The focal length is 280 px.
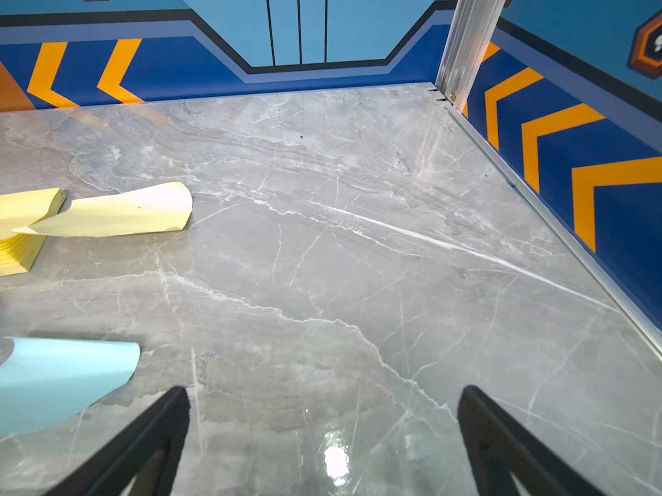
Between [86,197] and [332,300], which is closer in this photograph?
[332,300]

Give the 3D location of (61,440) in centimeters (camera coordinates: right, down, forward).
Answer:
(-13.7, 9.1, 13.9)

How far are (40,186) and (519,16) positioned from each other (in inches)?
20.91

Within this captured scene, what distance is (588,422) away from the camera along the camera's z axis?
155 millimetres

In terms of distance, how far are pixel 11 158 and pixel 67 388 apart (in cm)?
26.3

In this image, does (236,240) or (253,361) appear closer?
(253,361)

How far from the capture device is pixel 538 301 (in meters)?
0.197

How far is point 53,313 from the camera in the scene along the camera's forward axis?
177 millimetres

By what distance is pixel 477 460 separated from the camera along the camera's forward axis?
0.088 m

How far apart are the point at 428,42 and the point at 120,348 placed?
490 millimetres

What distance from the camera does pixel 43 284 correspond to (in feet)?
0.618

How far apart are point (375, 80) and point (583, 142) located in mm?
274

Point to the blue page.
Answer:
[43,382]

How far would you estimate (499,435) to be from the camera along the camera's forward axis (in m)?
0.076

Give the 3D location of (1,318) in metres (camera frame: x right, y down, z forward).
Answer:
(-0.212, 0.042, 0.174)

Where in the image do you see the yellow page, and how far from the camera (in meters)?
[119, 214], 0.224 meters

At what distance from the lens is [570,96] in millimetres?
283

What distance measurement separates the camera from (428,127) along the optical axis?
1.071 ft

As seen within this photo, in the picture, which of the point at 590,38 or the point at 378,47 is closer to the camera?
the point at 590,38
